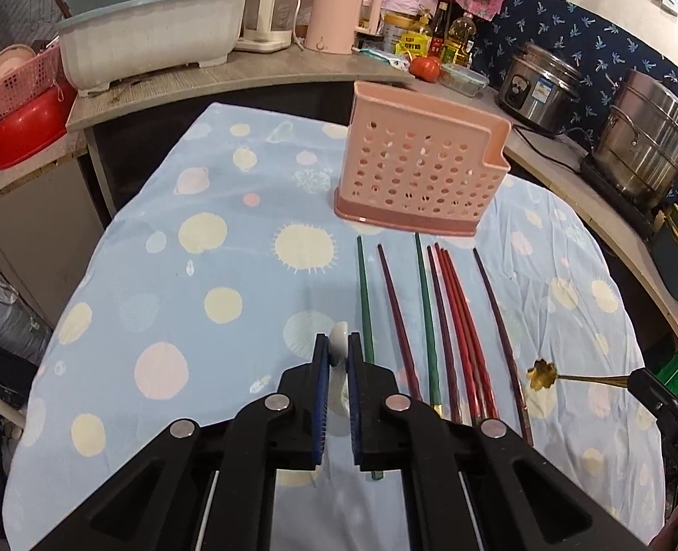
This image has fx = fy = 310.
Say which is nearer to the lens: the spot at pixel 497,248 or the spot at pixel 112,301.
A: the spot at pixel 112,301
B: the spot at pixel 497,248
Answer:
A: the spot at pixel 112,301
What's the distance from my viewpoint to the spot at pixel 186,137?
A: 0.397 m
B: 0.268 m
Answer:
A: 0.397 m
Please tell me the depth of the spot at pixel 465,32 as seen from the camera.
A: 1.603 m
B: 0.767 m
Answer:
B: 0.767 m
How far away from the viewer does the spot at pixel 364,155 sit?
A: 0.411 m
B: 0.291 m
Answer:
B: 0.291 m
Length of the straight line joining the spot at pixel 186,137 and the spot at pixel 112,301?
A: 0.290 m
B: 0.143 m
Answer:
A: 0.290 m
From where this photo was taken, how far away is the spot at pixel 229,517?
A: 0.039 m
B: 0.023 m
Answer:
A: 0.039 m
Let me know the depth of the spot at pixel 246,211.
A: 0.597 m
B: 0.327 m
C: 0.179 m
Answer:
B: 0.327 m
I need the actual distance from the spot at pixel 229,517 to the spot at pixel 465,32, not the on-screen one.
A: 2.066 m
B: 0.737 m
C: 1.234 m
D: 3.459 m
Answer:
C: 1.234 m
